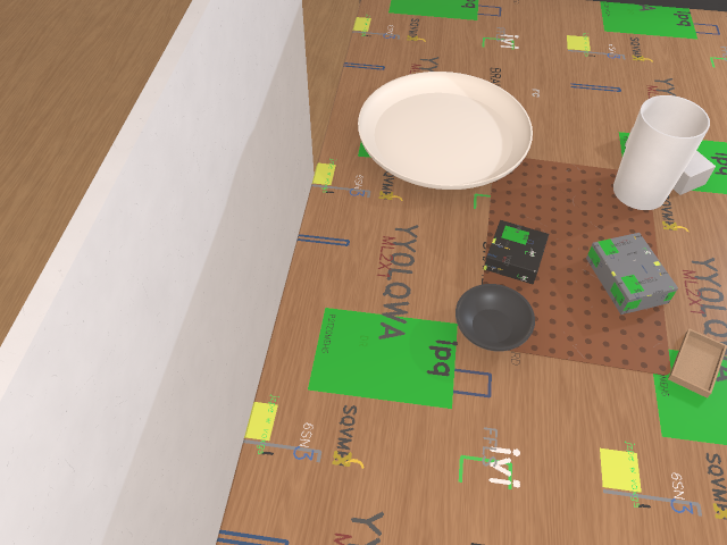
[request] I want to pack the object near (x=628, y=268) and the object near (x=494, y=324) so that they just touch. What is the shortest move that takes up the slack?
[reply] 102 millimetres
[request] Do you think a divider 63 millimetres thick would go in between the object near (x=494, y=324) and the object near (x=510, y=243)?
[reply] no
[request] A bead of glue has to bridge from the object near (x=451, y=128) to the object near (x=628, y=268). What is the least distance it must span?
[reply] 143 millimetres
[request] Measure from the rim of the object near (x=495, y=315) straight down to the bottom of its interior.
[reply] 19 millimetres
